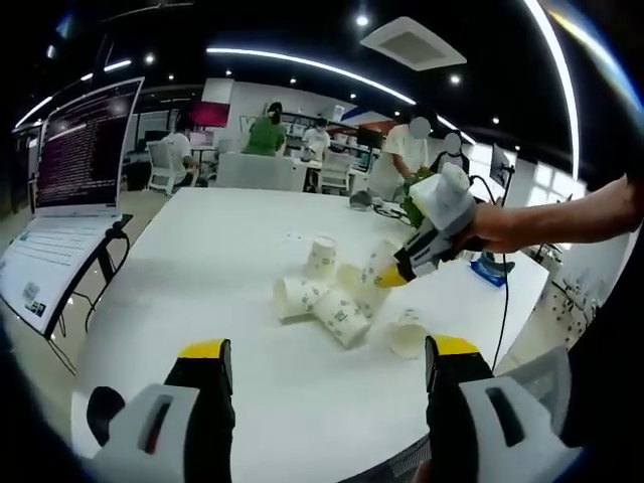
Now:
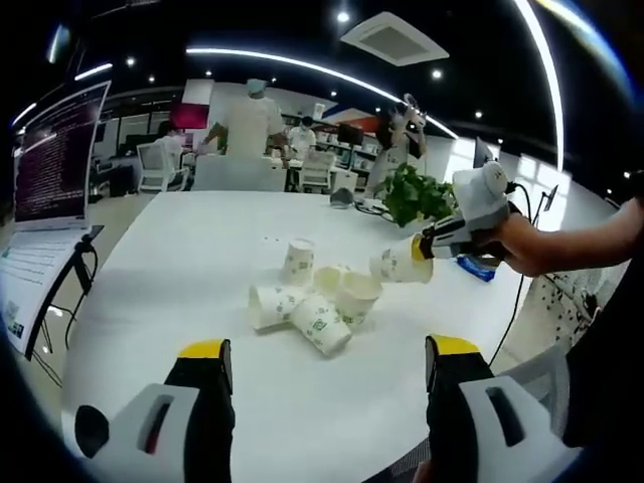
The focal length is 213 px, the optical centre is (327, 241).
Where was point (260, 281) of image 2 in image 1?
[284, 274]
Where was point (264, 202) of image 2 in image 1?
[285, 201]
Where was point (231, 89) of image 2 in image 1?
[251, 88]
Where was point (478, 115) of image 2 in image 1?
[495, 121]
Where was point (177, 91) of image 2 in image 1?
[197, 89]
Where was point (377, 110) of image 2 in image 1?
[397, 114]
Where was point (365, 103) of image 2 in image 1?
[384, 106]
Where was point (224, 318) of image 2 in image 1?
[249, 307]
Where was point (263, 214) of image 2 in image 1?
[285, 213]
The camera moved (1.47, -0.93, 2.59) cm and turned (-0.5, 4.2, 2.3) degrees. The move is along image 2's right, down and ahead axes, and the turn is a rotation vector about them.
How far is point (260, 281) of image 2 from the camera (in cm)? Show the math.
In image 1: (284, 274)
Lens distortion: small
With the camera's turn undone = (284, 274) rotated by (0.5, -4.2, -2.3) degrees = (269, 275)
Shift in x = 269 - 260 = 9 px, too small to triangulate
Depth: about 44.3 cm
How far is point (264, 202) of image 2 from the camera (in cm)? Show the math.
In image 1: (285, 201)
Lens distortion: small
With the camera's turn undone = (285, 201) rotated by (0.5, -4.2, -2.3) degrees = (267, 200)
Shift in x = 267 - 264 = 3 px, too small to triangulate
Depth: about 95.0 cm
